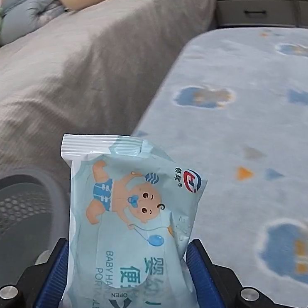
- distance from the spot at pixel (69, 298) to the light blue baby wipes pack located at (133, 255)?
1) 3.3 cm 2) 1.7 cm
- 1
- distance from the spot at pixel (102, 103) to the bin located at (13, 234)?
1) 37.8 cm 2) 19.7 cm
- 1
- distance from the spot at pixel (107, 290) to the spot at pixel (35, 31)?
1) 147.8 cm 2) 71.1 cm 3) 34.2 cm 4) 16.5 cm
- 1
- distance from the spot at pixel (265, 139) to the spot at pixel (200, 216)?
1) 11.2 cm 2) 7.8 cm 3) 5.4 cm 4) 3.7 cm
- 1
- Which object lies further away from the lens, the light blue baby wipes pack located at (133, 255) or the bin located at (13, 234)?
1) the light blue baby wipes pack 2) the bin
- 2
